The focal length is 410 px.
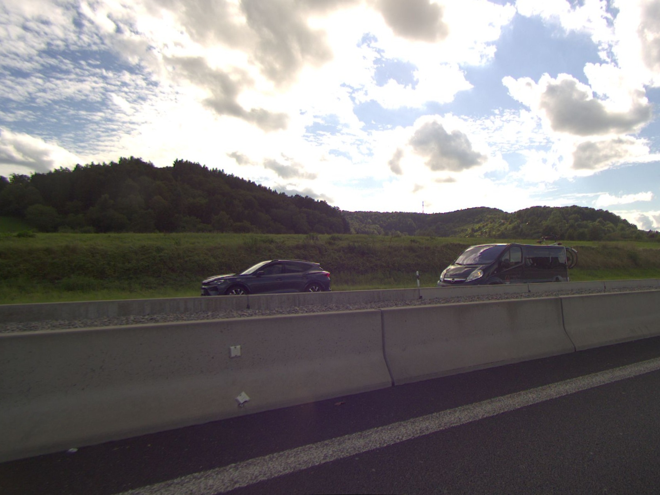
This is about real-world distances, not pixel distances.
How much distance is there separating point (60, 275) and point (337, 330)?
776 inches

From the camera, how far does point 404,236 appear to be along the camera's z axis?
36.8m

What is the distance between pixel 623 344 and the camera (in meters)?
6.33

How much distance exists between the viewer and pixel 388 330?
4.72m

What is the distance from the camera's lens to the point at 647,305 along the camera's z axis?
765 cm

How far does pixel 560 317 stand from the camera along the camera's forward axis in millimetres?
6290

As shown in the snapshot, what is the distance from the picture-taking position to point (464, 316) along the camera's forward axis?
5318 mm

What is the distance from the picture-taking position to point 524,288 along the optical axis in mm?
9747

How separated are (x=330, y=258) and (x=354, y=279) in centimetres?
1145

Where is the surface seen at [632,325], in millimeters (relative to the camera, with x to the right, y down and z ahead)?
(5574, 1386, 7156)

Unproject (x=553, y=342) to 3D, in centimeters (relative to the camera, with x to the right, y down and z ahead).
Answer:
(340, 139, 597)

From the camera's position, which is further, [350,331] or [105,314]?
[105,314]

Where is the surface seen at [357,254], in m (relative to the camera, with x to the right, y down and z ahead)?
(1.99, 0.47, 28.26)

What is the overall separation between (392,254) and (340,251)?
4.03 metres

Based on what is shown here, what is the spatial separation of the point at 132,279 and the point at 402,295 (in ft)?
55.8

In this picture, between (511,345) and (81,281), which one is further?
(81,281)

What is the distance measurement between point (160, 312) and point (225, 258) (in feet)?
60.9

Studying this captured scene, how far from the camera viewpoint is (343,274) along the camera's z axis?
585 inches

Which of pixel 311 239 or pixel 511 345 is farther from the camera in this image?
pixel 311 239

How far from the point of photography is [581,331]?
6.39 meters

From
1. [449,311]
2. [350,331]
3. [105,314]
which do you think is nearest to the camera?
[350,331]

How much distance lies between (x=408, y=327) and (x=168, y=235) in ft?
86.7

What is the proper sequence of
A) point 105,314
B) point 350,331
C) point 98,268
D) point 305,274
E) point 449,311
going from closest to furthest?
1. point 350,331
2. point 449,311
3. point 105,314
4. point 305,274
5. point 98,268
